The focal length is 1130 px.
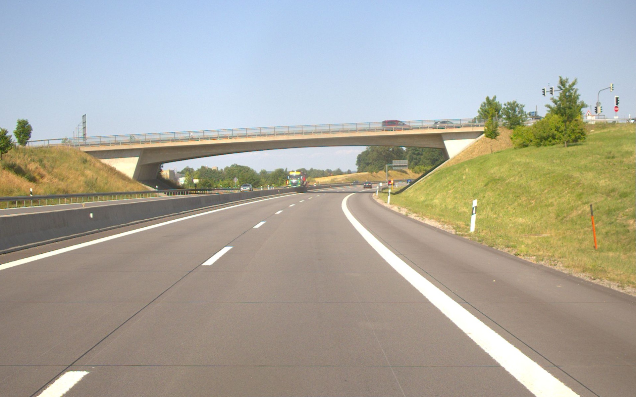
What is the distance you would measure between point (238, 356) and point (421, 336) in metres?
2.14

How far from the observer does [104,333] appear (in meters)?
11.3

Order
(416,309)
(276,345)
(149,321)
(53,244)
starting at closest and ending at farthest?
(276,345), (149,321), (416,309), (53,244)

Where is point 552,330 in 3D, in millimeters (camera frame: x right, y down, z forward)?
(2447, 1394, 11748)

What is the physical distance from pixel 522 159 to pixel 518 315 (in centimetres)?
6761

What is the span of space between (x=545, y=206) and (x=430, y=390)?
42261 mm

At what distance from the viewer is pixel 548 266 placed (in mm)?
20218

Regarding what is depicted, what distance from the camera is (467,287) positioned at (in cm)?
1636

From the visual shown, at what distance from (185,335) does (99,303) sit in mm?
3136

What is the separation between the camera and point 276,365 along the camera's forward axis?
9335 mm

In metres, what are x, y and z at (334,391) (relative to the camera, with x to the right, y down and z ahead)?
(0.14, 1.42, 8.21)

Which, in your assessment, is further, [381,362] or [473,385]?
[381,362]

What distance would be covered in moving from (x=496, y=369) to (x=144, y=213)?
33932 millimetres

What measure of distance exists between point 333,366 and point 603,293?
23.9ft

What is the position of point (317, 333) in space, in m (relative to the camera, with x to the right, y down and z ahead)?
(0.02, 1.38, 11.31)

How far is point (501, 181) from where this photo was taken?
7228 cm

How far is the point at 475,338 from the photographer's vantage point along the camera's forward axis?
1103 cm

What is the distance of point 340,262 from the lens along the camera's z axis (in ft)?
69.4

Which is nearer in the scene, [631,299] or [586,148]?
[631,299]

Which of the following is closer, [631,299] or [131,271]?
[631,299]

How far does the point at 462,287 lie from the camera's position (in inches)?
650

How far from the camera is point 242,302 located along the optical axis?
46.6 ft

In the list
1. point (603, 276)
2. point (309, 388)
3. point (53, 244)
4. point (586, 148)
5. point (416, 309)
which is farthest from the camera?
point (586, 148)
